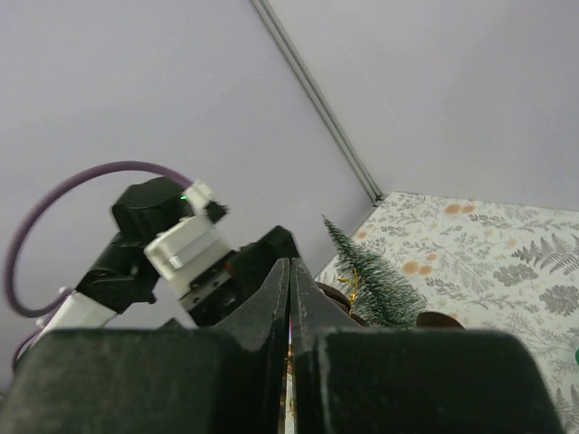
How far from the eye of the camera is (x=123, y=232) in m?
0.35

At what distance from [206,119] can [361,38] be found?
0.40 metres

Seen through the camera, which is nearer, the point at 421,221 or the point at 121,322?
the point at 121,322

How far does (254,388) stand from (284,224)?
977 millimetres

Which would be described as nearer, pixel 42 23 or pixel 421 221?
pixel 42 23

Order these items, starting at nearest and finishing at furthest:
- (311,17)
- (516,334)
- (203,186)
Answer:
(203,186) → (516,334) → (311,17)

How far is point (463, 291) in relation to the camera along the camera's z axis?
711mm

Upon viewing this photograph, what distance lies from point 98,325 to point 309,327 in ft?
1.34

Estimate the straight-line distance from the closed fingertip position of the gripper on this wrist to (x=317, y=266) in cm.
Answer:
95.8

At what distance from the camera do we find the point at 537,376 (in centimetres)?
3.1

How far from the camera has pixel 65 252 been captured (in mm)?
758

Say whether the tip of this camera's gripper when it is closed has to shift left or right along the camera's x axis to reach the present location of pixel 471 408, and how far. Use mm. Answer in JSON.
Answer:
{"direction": "right", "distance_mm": 17}

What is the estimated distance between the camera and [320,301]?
0.10 metres

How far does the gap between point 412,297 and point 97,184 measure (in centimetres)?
69.2

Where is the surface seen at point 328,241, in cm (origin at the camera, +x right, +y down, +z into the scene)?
(11.3, 6.6, 112.1)

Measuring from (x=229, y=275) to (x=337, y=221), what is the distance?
0.85 meters

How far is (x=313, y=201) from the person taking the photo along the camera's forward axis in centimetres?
106.8

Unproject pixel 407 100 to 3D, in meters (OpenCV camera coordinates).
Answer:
(0.257, -0.270, 0.793)

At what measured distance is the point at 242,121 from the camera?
91.4cm

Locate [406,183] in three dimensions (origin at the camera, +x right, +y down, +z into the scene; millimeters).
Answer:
(332, -108, 1034)

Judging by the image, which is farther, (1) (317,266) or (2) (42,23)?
(1) (317,266)

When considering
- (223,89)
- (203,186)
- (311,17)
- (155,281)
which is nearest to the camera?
(203,186)

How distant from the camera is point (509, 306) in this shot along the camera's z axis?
2.083ft

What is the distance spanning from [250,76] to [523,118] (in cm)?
62.1

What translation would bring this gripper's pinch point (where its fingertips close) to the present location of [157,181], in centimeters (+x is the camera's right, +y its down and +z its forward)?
(-13.0, -5.8, 19.4)

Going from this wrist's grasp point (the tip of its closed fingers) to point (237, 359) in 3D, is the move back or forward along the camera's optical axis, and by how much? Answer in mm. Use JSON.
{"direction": "back", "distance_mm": 111}

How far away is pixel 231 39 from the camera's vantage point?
867mm
